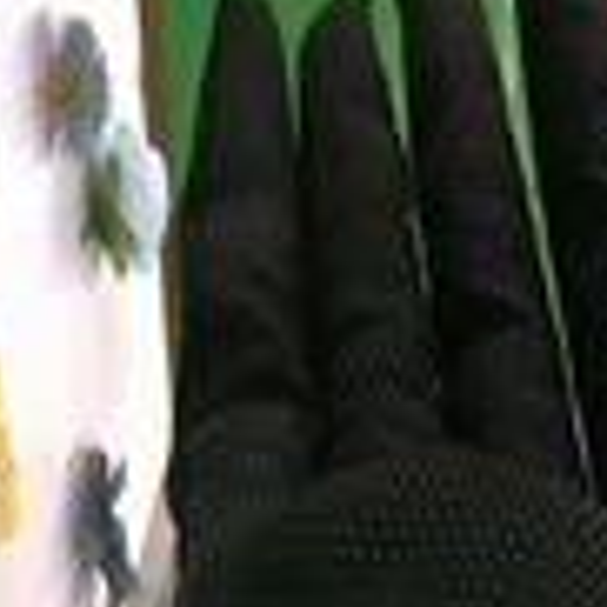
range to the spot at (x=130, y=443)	451 millimetres
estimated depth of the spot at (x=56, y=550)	360 millimetres
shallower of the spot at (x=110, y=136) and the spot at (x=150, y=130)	the spot at (x=110, y=136)
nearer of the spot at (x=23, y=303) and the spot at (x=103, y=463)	the spot at (x=23, y=303)
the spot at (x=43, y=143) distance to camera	350 millimetres
